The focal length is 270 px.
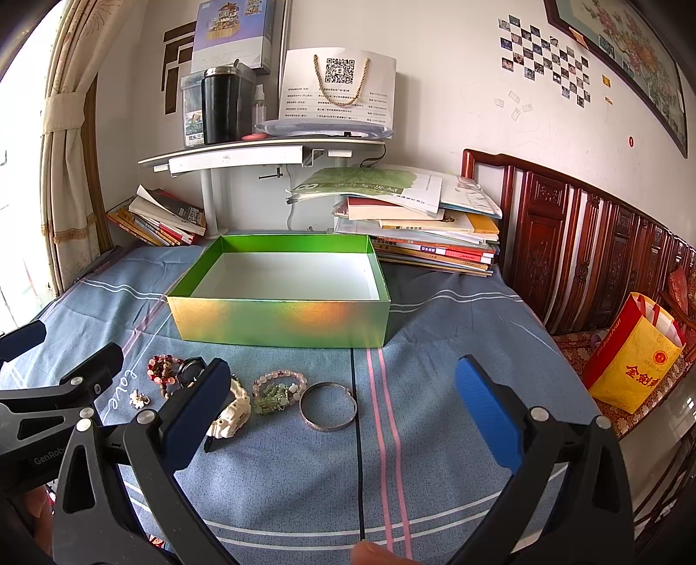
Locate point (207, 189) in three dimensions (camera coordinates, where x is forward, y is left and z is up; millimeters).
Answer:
(590, 351, 238)

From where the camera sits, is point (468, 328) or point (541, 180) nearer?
point (468, 328)

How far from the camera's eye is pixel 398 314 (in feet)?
1.266

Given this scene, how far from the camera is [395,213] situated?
17.36 inches

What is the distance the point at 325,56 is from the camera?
15.55 inches

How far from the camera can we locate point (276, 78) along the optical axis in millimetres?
507

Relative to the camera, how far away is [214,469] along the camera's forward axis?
6.93 inches

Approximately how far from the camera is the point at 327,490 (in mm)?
174

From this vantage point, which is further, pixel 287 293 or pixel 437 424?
pixel 287 293

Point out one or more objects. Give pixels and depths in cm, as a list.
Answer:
- blue cloth [305, 478]: 18.3 cm
- empty green box [279, 322]: 30.0 cm

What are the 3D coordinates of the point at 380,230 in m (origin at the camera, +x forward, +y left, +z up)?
(0.473, -0.065, 0.094)

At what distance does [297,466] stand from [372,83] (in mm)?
629

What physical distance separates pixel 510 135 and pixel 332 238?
613mm

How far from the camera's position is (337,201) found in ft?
2.030

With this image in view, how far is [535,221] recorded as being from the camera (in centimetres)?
65.7

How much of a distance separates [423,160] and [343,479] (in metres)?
0.693

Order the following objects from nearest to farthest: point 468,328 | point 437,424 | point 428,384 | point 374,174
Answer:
point 437,424
point 428,384
point 468,328
point 374,174

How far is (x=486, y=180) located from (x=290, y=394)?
725 millimetres
